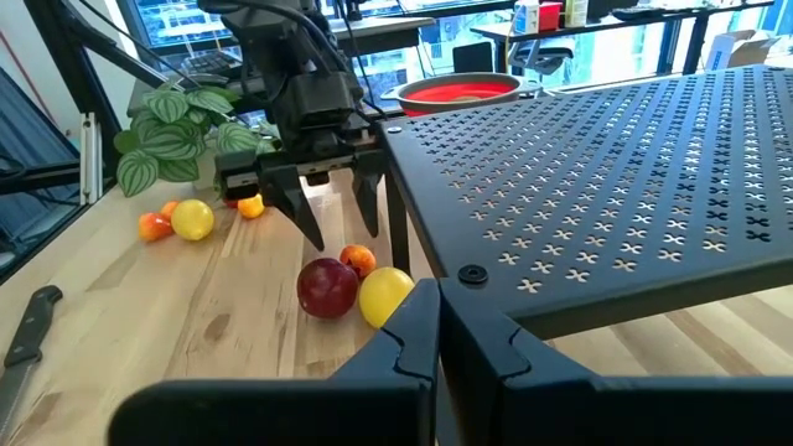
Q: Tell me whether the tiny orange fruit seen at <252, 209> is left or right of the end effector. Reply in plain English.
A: In the photo, the tiny orange fruit seen at <252, 209> is found to the left of the gripper.
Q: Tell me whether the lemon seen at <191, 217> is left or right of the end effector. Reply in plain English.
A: In the photo, the lemon seen at <191, 217> is found to the left of the gripper.
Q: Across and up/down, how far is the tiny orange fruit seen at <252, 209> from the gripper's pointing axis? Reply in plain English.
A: To center the tiny orange fruit seen at <252, 209> on the tool axis, the gripper moves 20.3 cm to the left and 10.3 cm down.
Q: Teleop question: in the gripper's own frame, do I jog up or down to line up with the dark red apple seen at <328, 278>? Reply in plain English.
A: For pointing at the dark red apple seen at <328, 278>, the required vertical shift in the tool frame is down.
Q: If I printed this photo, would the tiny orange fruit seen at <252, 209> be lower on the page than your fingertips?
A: No.
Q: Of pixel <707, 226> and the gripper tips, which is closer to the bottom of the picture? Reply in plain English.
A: The gripper tips are nearer the bottom of the picture than pixel <707, 226>.
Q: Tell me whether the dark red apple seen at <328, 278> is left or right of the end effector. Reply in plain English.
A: In the photo, the dark red apple seen at <328, 278> is found to the left of the gripper.
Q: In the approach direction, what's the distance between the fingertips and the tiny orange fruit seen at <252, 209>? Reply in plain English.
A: In the pointing direction, the distance still to close between the jaws and the tiny orange fruit seen at <252, 209> is 37.9 cm.
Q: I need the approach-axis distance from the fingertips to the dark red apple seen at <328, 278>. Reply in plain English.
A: The dark red apple seen at <328, 278> lies ahead of the gripper tips, along the gripper axis, by 17.6 cm.
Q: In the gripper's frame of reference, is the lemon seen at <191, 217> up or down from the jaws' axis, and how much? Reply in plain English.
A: The TCP, moving up or down in the tool frame to center on the lemon seen at <191, 217>, needs to go 9.8 cm down.
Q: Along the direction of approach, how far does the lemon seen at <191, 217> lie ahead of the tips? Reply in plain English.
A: Measured along the approach axis, the fingertips are short of the lemon seen at <191, 217> by 33.8 cm.
